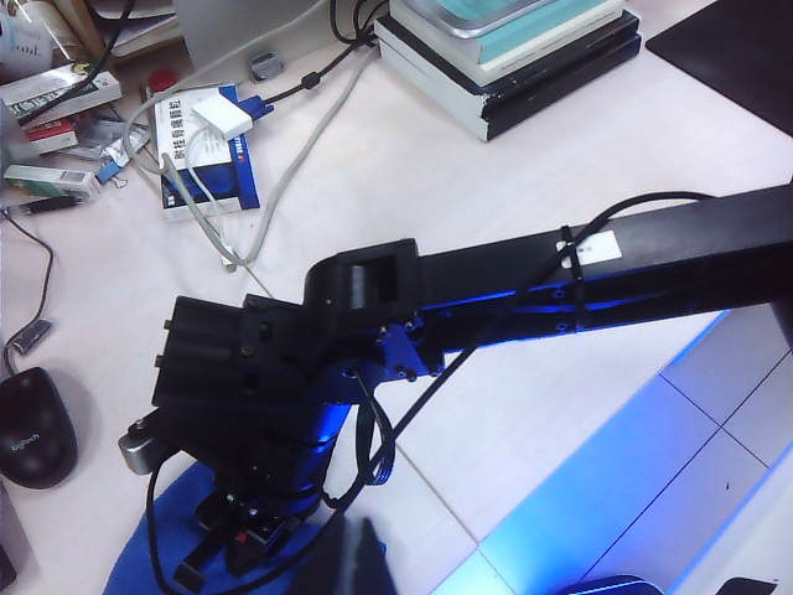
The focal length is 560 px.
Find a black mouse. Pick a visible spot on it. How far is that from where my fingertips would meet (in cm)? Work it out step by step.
Where the fingertips would meet: pixel (352, 524), depth ≈ 9.5 cm
Black mouse: pixel (35, 428), depth ≈ 45.3 cm
Ahead = object depth - fingertip depth = 45.3 - 9.5 = 35.8 cm
Right of the fingertips ≈ -28.9 cm
Down from the fingertips ≈ 6.6 cm
Total distance = sqrt(ahead^2 + right^2 + down^2) = sqrt(35.8^2 + (-28.9)^2 + 6.6^2) = 46.5 cm
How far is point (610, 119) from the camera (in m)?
0.72
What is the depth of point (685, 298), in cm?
25.3
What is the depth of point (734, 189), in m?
0.66
